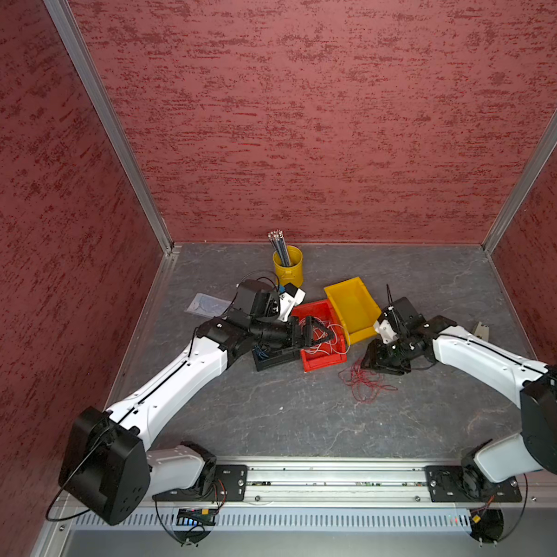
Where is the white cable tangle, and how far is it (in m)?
(333, 390), 0.895 m
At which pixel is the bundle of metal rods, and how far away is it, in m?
(276, 236), 1.011 m
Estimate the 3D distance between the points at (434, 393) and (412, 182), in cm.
63.0
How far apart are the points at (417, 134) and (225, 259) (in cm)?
73.9
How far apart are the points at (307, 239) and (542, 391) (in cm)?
91.5
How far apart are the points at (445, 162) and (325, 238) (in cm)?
47.7
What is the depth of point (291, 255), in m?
1.08
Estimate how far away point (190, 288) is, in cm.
111.0
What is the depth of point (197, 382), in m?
0.52
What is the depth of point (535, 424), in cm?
45.2
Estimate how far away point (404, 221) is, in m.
1.20
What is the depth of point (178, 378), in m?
0.49
